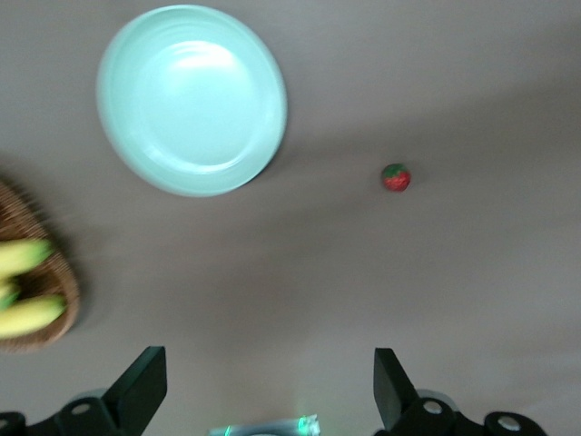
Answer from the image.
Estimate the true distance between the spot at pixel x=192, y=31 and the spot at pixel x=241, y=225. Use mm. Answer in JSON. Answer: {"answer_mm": 230}
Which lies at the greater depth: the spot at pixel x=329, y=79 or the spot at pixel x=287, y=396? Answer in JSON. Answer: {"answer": "spot at pixel x=287, y=396"}
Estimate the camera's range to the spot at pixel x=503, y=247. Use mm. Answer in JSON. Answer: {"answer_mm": 480}
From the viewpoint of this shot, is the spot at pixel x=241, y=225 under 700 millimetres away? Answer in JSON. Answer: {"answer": true}
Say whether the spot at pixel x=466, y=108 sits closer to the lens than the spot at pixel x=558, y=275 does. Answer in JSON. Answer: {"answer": true}
